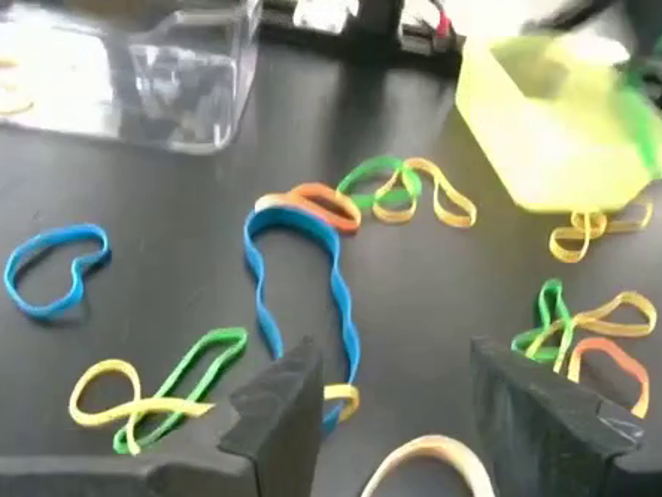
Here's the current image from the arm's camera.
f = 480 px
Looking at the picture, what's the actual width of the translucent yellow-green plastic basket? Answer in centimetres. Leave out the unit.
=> 19.6
